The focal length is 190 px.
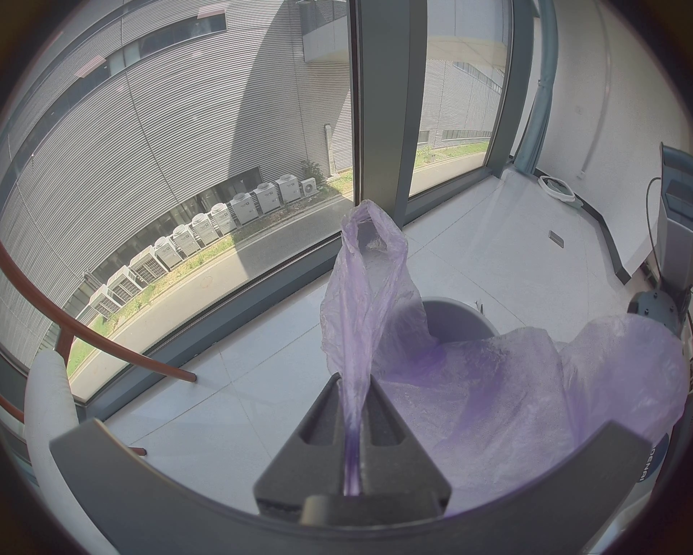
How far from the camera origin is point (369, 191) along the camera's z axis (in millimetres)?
547

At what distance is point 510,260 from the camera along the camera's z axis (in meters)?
0.631

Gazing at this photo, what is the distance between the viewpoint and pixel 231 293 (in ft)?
1.674

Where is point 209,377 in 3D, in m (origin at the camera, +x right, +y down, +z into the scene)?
(-0.380, 0.276, 0.405)

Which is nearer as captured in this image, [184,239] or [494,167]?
[184,239]

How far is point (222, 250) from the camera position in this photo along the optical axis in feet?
1.423

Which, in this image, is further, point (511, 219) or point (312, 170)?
point (511, 219)

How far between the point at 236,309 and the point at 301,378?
266 mm

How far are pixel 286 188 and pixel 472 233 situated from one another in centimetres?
77.0

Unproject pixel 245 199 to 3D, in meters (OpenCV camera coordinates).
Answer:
(-0.244, -0.186, 0.398)

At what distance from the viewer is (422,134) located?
62.1cm

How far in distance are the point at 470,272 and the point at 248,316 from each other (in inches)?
29.29

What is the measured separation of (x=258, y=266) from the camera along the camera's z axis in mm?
538

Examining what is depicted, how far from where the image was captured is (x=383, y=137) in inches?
15.52

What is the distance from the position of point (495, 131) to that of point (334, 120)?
1.536 meters

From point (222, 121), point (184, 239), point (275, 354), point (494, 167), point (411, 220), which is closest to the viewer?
point (222, 121)

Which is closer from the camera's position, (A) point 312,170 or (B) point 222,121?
(B) point 222,121

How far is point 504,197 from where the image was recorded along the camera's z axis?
3.233ft

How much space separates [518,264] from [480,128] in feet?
3.100

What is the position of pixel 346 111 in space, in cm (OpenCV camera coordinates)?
(-0.2, -43.5, 39.3)

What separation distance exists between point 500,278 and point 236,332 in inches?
35.74

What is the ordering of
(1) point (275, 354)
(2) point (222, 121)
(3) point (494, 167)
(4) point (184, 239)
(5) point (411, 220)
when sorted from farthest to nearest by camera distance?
(3) point (494, 167), (5) point (411, 220), (1) point (275, 354), (4) point (184, 239), (2) point (222, 121)

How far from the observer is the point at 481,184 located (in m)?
1.084
